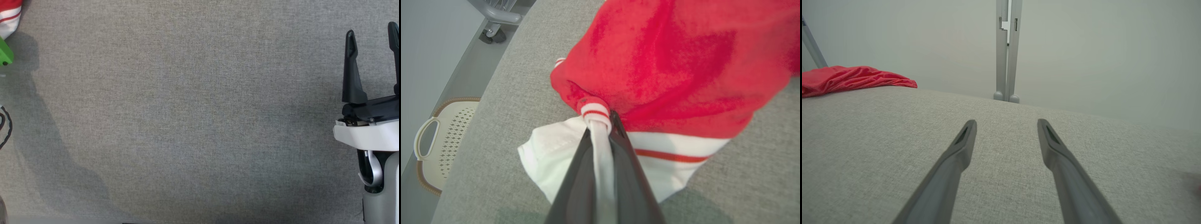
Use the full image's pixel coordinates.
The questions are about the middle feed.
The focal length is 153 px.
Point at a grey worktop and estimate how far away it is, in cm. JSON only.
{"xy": [495, 139], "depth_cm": 12.3}
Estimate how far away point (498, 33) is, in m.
0.608
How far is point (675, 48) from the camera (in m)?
0.089
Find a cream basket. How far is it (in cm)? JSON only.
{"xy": [454, 124], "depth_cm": 44.5}
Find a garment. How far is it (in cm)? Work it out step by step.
Position in the image: (666, 62)
Edge pixels: (594, 19), (720, 148)
Apparent size = sqrt((720 - 594)**2 + (148 - 19)**2) = 180 px
Actual size ~ 10.6 cm
Depth = focal length * actual size / apparent size = 153 * 10.6 / 180 = 9.0 cm
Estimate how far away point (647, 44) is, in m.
0.091
